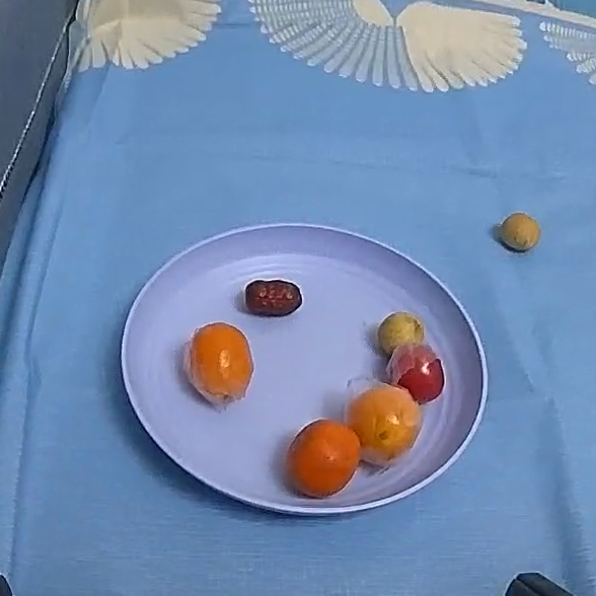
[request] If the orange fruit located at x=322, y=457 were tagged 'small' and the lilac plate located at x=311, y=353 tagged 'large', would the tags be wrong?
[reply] No.
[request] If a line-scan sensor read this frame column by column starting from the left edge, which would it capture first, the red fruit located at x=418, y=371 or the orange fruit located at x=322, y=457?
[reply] The orange fruit.
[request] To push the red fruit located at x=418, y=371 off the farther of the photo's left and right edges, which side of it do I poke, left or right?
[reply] Right.
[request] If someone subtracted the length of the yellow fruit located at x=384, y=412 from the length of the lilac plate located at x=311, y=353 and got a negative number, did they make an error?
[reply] Yes.
